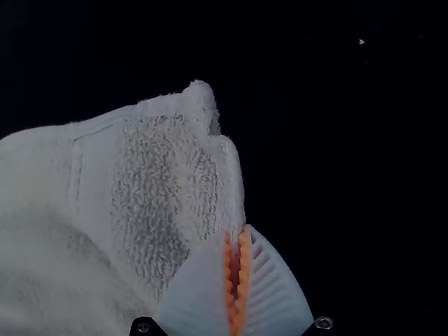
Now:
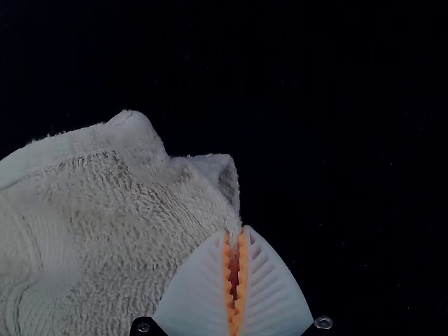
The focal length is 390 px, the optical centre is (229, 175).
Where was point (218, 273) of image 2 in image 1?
moved
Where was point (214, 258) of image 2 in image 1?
moved
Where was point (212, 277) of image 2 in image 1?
moved
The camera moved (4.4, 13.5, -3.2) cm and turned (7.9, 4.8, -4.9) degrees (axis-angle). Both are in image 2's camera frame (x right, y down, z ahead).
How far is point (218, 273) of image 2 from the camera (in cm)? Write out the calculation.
In image 1: it moved, so can't triangulate
Estimated depth ≈ 11.0 cm
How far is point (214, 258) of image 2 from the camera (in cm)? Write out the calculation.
In image 1: it moved, so can't triangulate
Estimated depth ≈ 11.4 cm
